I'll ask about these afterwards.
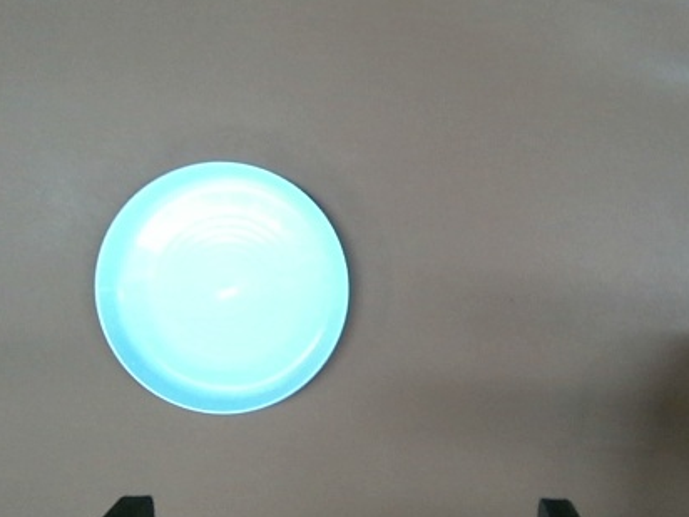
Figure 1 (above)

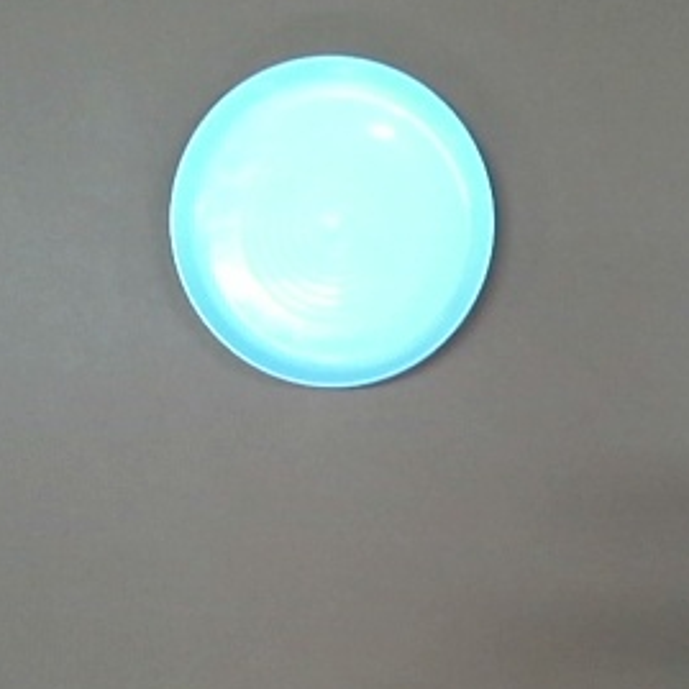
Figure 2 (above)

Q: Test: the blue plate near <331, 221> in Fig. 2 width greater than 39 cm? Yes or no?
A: No
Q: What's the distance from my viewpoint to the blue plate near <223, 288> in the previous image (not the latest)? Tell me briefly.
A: Roughly 48.9 cm from the viewpoint.
